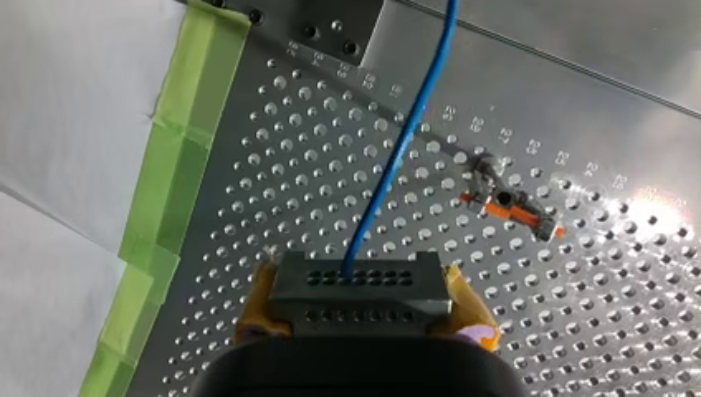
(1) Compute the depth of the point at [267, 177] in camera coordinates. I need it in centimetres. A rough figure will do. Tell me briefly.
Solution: Seen from the camera, the point at [267, 177] lies at a depth of 38 cm.
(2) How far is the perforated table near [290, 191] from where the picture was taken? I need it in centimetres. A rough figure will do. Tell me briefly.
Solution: Looking through the camera, the perforated table near [290, 191] is about 37 cm away.
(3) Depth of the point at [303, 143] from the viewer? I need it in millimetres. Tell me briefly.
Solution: The point at [303, 143] sits 365 mm from the camera.
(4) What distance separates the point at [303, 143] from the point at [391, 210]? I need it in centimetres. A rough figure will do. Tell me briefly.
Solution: The distance of the point at [303, 143] from the point at [391, 210] is about 8 cm.
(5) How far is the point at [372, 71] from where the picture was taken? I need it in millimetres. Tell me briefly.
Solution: The range from the camera to the point at [372, 71] is 346 mm.
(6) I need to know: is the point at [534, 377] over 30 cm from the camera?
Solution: Yes
